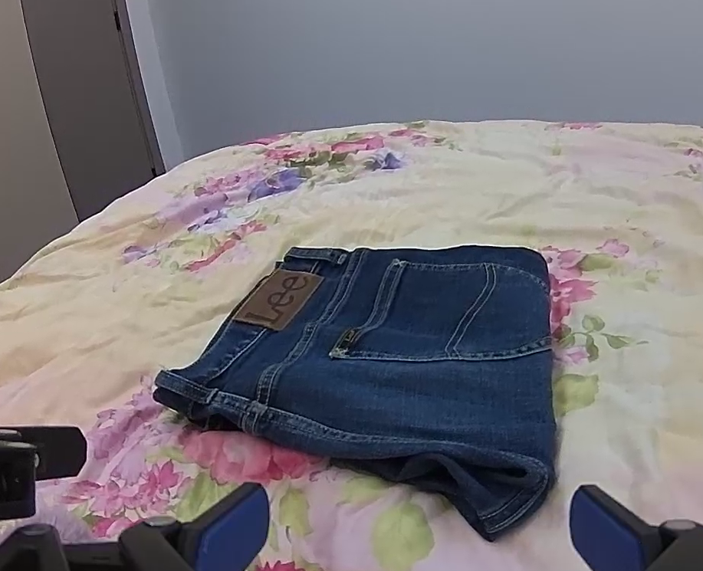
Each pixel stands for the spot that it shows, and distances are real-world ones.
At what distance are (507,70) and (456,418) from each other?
1960 millimetres

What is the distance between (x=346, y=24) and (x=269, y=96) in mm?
560

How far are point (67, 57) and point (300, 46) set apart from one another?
1.149 metres

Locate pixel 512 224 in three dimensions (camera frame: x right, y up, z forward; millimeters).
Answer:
(175, 70, 614)

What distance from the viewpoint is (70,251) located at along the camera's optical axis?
0.777 m

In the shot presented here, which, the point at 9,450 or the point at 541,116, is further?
the point at 541,116

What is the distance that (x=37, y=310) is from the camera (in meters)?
0.646

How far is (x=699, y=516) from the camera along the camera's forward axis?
0.252 meters

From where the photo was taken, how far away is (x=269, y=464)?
0.367 metres

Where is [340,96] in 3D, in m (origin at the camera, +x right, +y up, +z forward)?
(-0.061, 0.835, 2.442)

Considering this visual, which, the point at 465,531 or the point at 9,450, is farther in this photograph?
the point at 465,531

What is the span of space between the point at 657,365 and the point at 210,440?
1.080 feet

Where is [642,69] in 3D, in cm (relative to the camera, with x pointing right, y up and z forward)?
(98.8, 79.5, 173.9)

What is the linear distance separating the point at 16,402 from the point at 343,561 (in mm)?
360

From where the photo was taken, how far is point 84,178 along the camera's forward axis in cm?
258.4

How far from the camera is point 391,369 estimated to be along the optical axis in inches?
14.80

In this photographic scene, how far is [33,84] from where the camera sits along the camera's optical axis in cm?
171.7

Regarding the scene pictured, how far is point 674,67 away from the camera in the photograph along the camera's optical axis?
167.0 cm

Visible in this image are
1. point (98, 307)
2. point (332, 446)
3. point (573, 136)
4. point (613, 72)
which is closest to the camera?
point (332, 446)

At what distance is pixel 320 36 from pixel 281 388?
2306 millimetres

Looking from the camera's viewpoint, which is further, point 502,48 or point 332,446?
point 502,48

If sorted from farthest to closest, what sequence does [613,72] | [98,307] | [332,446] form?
[613,72] > [98,307] > [332,446]

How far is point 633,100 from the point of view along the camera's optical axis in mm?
1802
